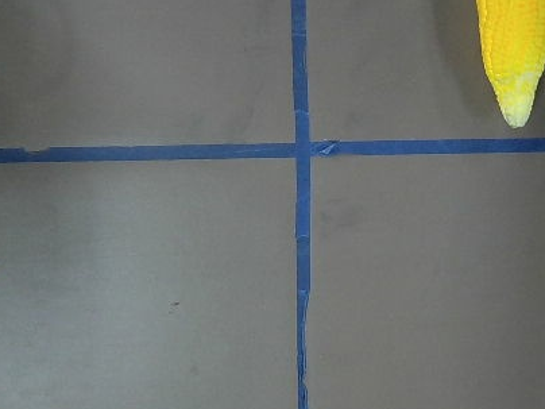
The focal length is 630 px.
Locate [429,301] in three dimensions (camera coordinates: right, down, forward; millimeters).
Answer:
(116, 72, 453)

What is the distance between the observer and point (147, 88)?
0.433 meters

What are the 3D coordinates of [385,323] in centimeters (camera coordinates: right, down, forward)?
(8.3, 8.8, 45.6)

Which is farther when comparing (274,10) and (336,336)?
(336,336)

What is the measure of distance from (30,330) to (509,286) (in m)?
0.351

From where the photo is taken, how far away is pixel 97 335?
0.461 m

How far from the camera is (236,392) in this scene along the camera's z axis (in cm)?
46.6

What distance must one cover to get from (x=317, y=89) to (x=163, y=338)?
0.210m

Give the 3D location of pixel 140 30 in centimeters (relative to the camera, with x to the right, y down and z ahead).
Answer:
(-8.6, -11.5, 42.7)

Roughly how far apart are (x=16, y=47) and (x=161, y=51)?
0.310 feet

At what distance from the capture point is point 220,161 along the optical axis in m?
0.440

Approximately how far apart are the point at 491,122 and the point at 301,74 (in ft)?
0.448

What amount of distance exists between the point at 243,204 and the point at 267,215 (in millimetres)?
19

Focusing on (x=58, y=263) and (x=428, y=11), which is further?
(x=58, y=263)

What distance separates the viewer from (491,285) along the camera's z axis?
451 millimetres

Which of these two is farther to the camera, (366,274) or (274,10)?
(366,274)

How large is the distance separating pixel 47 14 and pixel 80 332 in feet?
0.724

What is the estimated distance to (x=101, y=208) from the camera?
446 millimetres

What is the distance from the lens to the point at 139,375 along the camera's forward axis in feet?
1.528

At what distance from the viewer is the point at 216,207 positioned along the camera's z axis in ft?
1.459

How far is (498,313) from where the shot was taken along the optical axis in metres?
0.454
